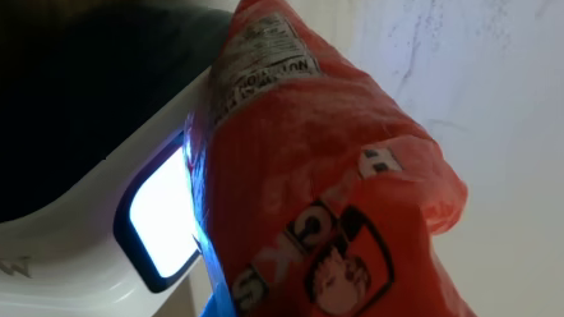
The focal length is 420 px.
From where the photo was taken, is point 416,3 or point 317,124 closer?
point 317,124

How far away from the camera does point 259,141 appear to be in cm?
8.1

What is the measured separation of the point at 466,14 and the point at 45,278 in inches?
7.24

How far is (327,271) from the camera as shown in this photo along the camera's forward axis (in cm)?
6.4

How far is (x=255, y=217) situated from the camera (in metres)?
0.07

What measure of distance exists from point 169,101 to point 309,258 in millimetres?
65

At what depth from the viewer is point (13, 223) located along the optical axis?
0.304 feet

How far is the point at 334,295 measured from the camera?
0.204 feet

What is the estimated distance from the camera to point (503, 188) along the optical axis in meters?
0.24

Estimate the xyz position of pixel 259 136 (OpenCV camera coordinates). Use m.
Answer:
(-0.005, -0.005, 0.082)

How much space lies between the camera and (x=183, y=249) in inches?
5.98

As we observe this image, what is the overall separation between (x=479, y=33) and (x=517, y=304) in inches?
8.37

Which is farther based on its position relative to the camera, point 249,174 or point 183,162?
point 183,162

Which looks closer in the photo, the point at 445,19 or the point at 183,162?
the point at 183,162

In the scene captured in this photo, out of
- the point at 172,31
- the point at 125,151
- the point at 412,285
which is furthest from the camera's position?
the point at 172,31

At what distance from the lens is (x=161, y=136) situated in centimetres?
10.9

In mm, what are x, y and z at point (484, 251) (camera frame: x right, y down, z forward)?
(130, 59, 273)

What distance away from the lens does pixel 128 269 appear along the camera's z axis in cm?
11.9

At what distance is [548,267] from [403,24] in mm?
189

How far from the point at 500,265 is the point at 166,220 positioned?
0.24 meters

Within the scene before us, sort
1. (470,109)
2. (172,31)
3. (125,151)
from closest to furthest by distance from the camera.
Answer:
1. (125,151)
2. (172,31)
3. (470,109)

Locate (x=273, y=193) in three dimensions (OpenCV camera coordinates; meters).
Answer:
(-0.002, 0.006, 0.073)

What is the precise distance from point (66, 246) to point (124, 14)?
0.08 meters
